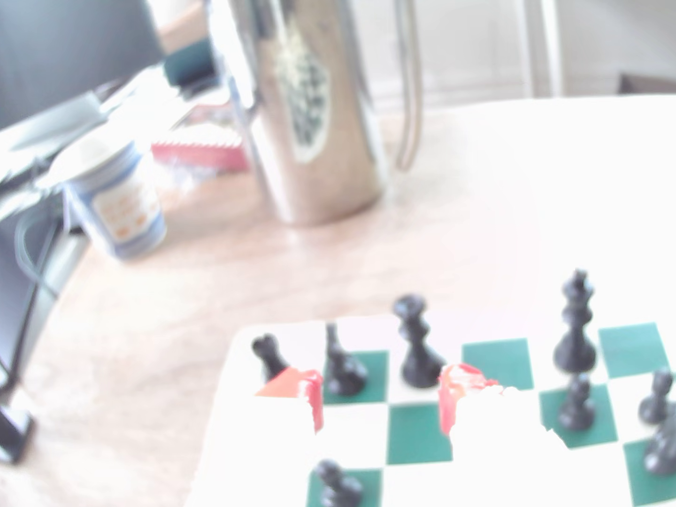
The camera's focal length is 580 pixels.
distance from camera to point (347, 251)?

Depth: 15.4 in.

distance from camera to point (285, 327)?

Depth: 13.6 in.

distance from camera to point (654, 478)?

Depth: 8.1 in.

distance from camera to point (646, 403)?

Depth: 9.1 in.

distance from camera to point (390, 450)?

Depth: 10.3 in.

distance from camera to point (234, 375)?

Depth: 12.8 in.

